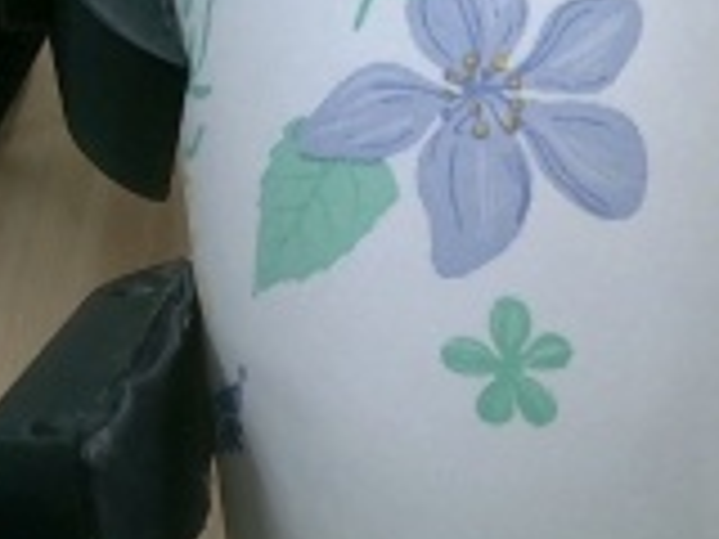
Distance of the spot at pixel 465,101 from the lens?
0.071 meters.
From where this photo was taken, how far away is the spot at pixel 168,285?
0.092 meters.
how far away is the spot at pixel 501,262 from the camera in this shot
0.071 meters.
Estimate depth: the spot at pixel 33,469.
0.066 meters.
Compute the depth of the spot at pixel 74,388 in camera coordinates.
0.073 meters.
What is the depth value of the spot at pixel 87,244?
0.322 meters.
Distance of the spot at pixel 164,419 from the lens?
0.078 meters.
